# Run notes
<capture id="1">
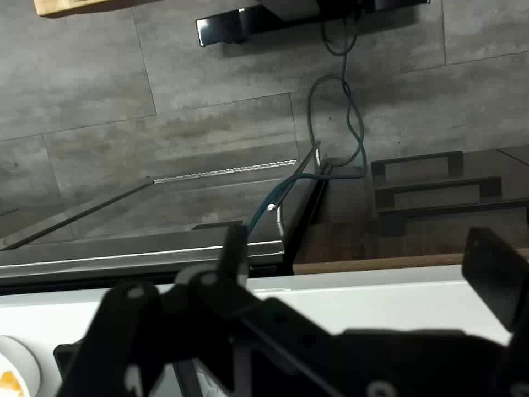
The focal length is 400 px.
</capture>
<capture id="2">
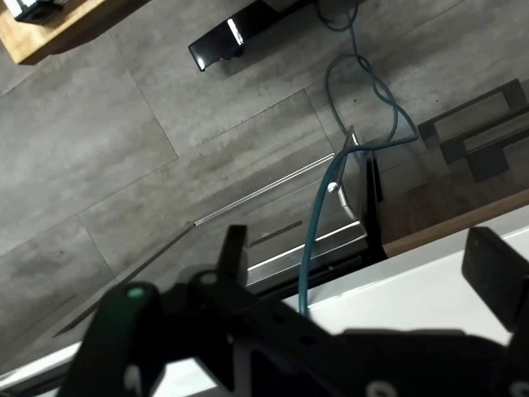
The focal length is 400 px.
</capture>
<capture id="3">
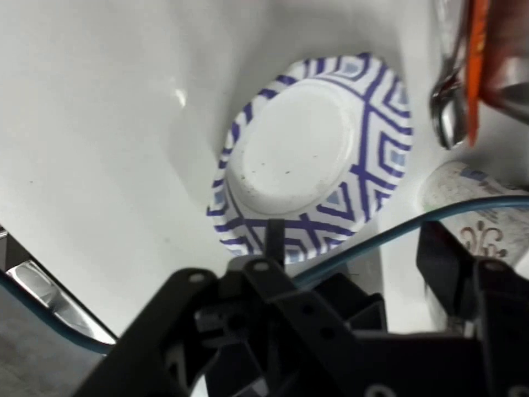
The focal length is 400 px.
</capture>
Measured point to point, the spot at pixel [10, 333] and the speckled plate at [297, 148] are 139 centimeters apart.
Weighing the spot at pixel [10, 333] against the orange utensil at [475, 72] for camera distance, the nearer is the orange utensil at [475, 72].
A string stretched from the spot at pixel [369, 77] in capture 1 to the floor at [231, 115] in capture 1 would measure 44 centimeters.
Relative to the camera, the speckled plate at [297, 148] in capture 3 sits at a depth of 29 centimeters.
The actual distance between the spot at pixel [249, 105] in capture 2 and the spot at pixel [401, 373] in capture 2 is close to 117 centimeters.
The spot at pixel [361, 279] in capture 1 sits 46 centimeters from the camera.
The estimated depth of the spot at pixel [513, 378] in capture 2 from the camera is 7 centimeters.
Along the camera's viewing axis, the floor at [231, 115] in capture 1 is 130 centimeters out.
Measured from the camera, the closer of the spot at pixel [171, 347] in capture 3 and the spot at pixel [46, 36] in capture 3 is the spot at pixel [171, 347] in capture 3.
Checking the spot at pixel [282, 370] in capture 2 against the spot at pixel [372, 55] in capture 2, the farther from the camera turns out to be the spot at pixel [372, 55] in capture 2.
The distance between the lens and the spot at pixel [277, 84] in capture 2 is 117 centimeters.
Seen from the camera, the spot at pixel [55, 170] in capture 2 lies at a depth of 143 centimeters.
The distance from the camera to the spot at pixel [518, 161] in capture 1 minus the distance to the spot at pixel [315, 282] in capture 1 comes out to 41 centimeters.
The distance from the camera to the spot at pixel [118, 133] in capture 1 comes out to 142 centimeters.
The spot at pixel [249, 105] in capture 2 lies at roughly 120 centimeters from the camera.
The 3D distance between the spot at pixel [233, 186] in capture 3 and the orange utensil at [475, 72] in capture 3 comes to 21 centimeters.
